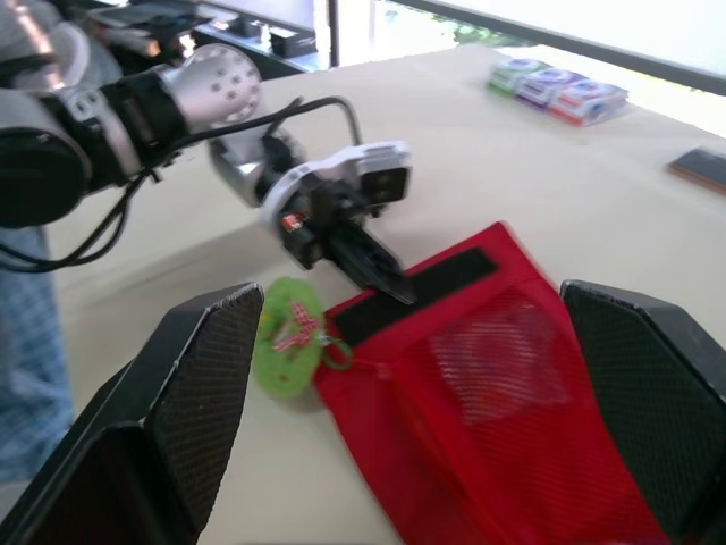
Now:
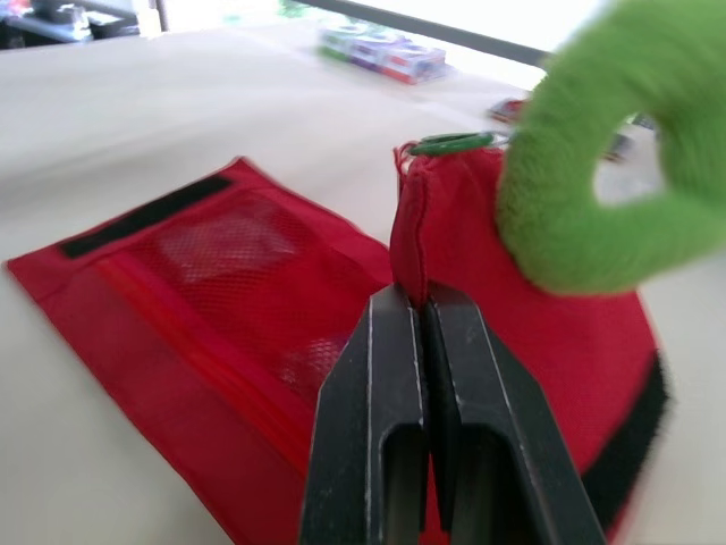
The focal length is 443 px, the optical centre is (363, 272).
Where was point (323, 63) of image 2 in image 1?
[491, 99]
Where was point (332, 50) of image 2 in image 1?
[503, 86]
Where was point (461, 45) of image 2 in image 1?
[639, 74]
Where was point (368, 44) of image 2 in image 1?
[542, 83]
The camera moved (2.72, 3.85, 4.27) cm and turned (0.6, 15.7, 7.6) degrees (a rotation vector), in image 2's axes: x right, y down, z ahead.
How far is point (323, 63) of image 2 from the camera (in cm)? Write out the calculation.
Same point in image 1: (491, 99)
Lens distortion: small
Corrected for the turn = (491, 99) rotated by (-0.6, -15.7, -7.6) degrees = (344, 103)
Disparity in y = 103 - 63 = 40 px
Pixels from centre = 103 - 272 = -169 px
Depth = (focal length · move down - pixels from centre · move ahead) / disparity = (443 · 3.85 - (-169) · 4.27) / 40 = (1705.55 - (-721.63)) / 40 = 2427.18 / 40 = 60.7 cm
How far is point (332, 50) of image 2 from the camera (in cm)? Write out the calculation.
Same point in image 1: (503, 86)
Lens distortion: small
Corrected for the turn = (503, 86) rotated by (-0.6, -15.7, -7.6) degrees = (353, 90)
Disparity in y = 90 - 50 = 40 px
Pixels from centre = 90 - 272 = -182 px
Depth = (focal length · move down - pixels from centre · move ahead) / disparity = (443 · 3.85 - (-182) · 4.27) / 40 = (1705.55 - (-777.14)) / 40 = 2482.69 / 40 = 62.1 cm
